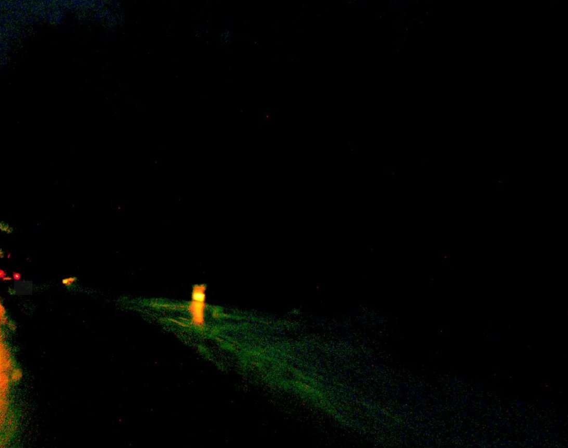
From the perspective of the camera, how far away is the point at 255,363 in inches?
304

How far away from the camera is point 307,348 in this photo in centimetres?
1083

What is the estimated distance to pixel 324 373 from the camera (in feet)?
26.8

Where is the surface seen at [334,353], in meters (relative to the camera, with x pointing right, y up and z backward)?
(1.02, -2.63, -10.85)

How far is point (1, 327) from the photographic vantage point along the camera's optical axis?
473 inches

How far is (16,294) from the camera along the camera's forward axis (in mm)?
25728

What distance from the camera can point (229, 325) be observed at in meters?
13.1

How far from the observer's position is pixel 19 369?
6.91m

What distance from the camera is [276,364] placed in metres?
8.11

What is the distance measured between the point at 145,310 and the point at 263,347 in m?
7.17

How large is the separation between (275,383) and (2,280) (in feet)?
79.6

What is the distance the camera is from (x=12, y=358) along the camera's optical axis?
7820 millimetres

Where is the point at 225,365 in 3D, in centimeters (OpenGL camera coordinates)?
(-78, -196, -699)

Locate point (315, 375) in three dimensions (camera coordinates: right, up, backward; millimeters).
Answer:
(469, -2187, -7635)
